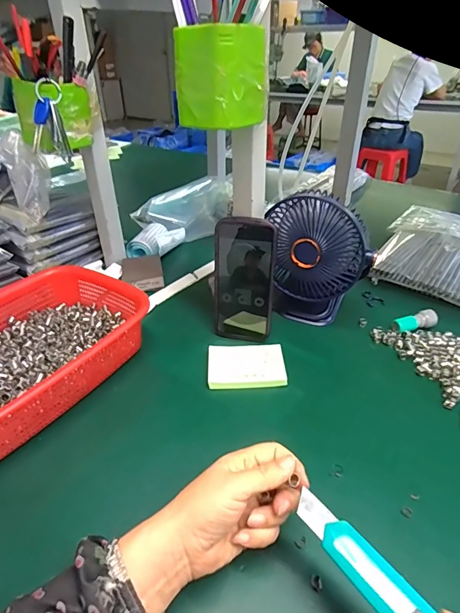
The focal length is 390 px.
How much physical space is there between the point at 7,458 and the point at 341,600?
33.6 cm

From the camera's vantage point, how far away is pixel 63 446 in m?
0.412

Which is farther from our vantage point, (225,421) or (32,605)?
(225,421)

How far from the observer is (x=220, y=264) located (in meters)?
0.510

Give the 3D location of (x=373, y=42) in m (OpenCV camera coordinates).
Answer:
(0.227, -0.418, 0.611)

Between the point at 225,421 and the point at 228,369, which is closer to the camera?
the point at 225,421

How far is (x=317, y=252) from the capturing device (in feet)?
1.642

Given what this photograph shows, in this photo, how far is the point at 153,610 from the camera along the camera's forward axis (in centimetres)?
25.5

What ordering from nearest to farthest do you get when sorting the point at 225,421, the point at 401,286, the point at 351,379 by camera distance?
1. the point at 225,421
2. the point at 351,379
3. the point at 401,286

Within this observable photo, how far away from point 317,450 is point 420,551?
0.117m

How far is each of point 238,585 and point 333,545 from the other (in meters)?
0.097

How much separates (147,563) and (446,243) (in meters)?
0.738

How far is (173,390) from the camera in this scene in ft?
1.525

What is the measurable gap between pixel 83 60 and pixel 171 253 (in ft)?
1.202

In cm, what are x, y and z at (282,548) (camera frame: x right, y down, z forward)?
(4.3, 20.1, 32.1)

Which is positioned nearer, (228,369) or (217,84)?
(217,84)

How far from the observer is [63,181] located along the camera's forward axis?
130.1 cm

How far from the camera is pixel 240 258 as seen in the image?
49.9cm

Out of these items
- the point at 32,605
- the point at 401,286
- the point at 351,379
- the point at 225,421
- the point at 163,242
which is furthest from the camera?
the point at 163,242

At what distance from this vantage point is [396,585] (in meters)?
0.234

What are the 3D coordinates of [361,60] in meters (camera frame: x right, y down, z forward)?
(0.213, -0.398, 0.625)

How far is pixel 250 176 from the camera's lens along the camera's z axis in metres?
0.459

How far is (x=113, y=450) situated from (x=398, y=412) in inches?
12.42
